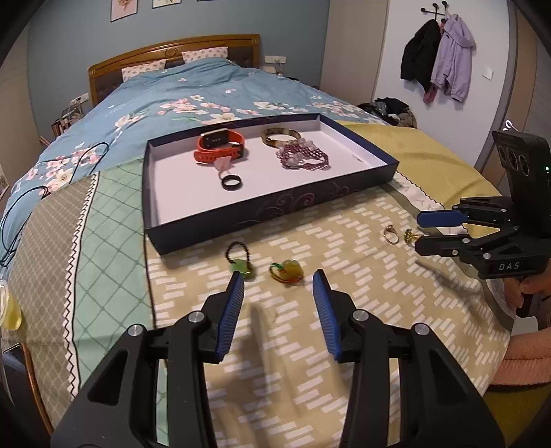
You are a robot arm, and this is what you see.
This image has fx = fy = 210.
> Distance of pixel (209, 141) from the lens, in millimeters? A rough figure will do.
273 millimetres
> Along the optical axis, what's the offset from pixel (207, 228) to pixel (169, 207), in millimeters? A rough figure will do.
32 millimetres
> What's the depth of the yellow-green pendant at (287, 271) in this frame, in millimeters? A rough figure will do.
144 millimetres
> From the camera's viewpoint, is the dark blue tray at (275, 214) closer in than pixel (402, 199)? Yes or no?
yes
